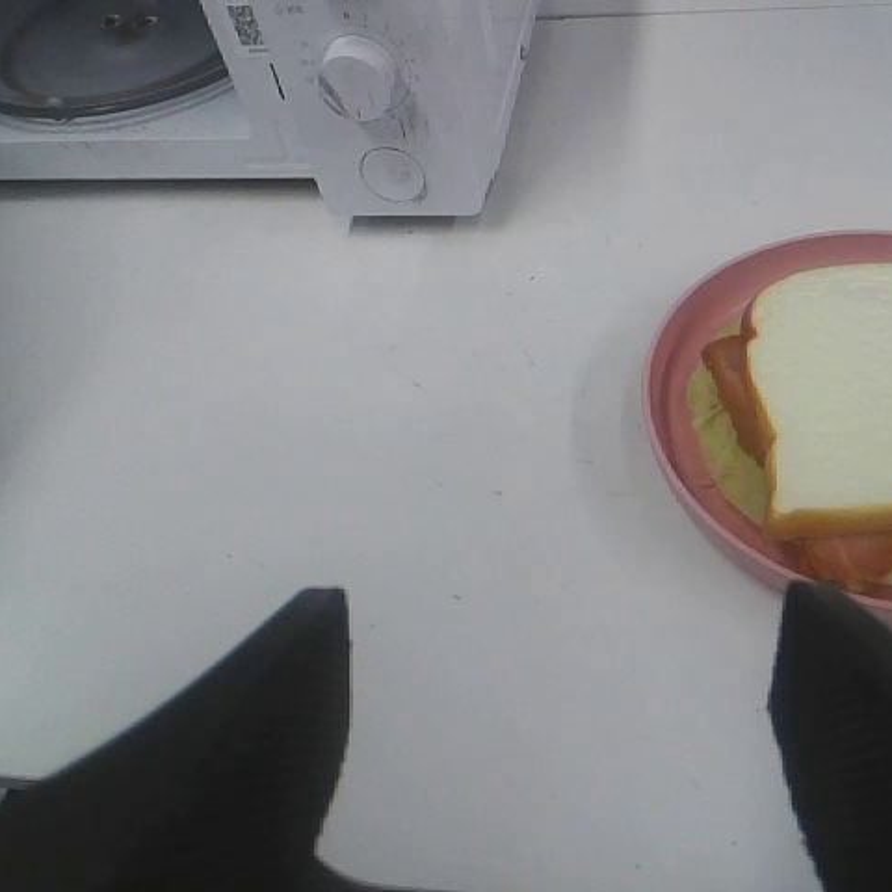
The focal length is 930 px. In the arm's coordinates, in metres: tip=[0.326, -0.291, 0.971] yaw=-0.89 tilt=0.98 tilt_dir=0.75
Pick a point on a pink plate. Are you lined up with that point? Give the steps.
Pink plate: pixel (682, 355)
Where the gripper would land, going straight down: below the image
Offset right in the image ~ 0.042 m
Offset up in the image ~ 0.234 m
Image right, in the arm's axes = (cos(yaw), sin(yaw)) = (cos(-0.89), sin(-0.89)) = (0.629, -0.777)
Image up, in the arm's axes = (-sin(yaw), cos(yaw)) = (0.777, 0.629)
Move = offset right * image right + offset up * image up = 0.042 * (0.629, -0.777) + 0.234 * (0.777, 0.629) = (0.208, 0.115) m
Goal = tip + move = (0.326, -0.291) + (0.208, 0.115) = (0.534, -0.176) m
Length of the move = sqrt(0.208**2 + 0.115**2) = 0.238 m
Lined up (within 0.02 m)? 0.238 >= 0.02, so no
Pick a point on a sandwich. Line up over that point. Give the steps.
Sandwich: pixel (887, 398)
Where the gripper would land, going straight down: below the image
Offset right in the image ~ 0.118 m
Offset up in the image ~ 0.177 m
Image right, in the arm's axes = (cos(yaw), sin(yaw)) = (cos(-0.89), sin(-0.89)) = (0.629, -0.777)
Image up, in the arm's axes = (-sin(yaw), cos(yaw)) = (0.777, 0.629)
Move = offset right * image right + offset up * image up = 0.118 * (0.629, -0.777) + 0.177 * (0.777, 0.629) = (0.212, 0.020) m
Goal = tip + move = (0.326, -0.291) + (0.212, 0.020) = (0.538, -0.271) m
Length of the move = sqrt(0.212**2 + 0.020**2) = 0.213 m
Lined up to begin with (within 0.02 m)? 0.213 >= 0.02, so no
